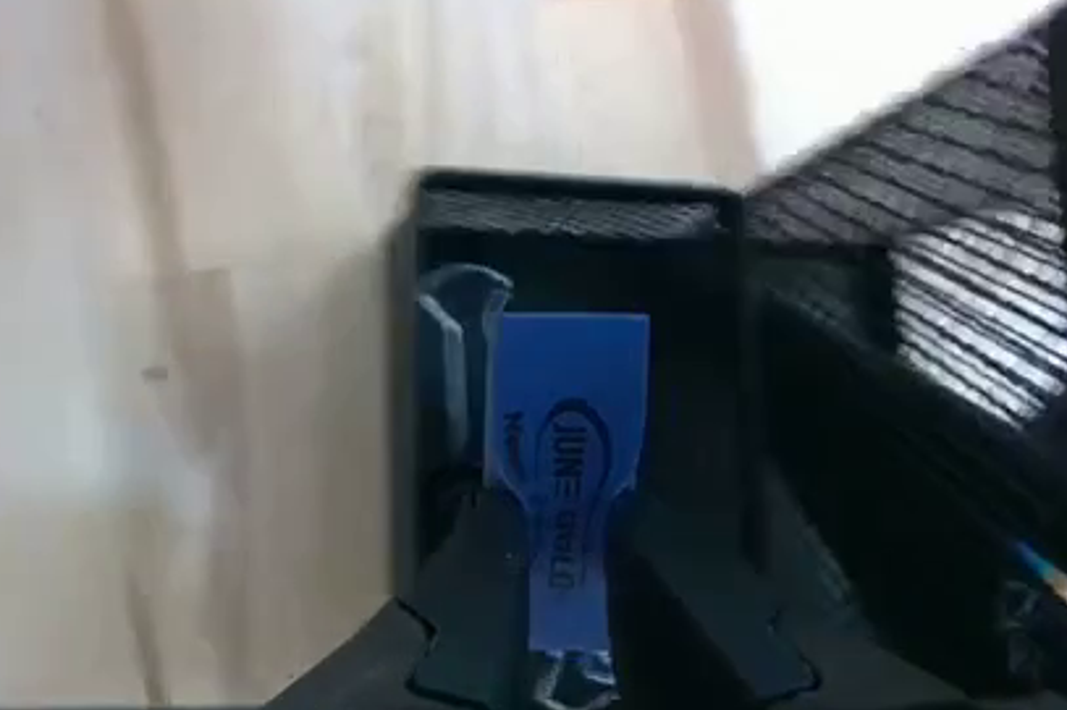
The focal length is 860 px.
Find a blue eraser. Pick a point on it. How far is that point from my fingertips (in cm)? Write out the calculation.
Where the fingertips would meet: pixel (583, 540), depth: about 10.9 cm
Blue eraser: pixel (570, 357), depth: about 10.5 cm
Forward = object depth - fingertip depth = 10.5 - 10.9 = -0.4 cm
Right of the fingertips: about -0.2 cm
Down from the fingertips: about -2.3 cm
Total distance = sqrt(forward^2 + right^2 + down^2) = sqrt((-0.4)^2 + (-0.2)^2 + (-2.3)^2) = 2.3 cm
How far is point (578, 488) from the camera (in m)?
0.106
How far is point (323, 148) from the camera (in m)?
0.158
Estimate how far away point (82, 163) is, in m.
0.148
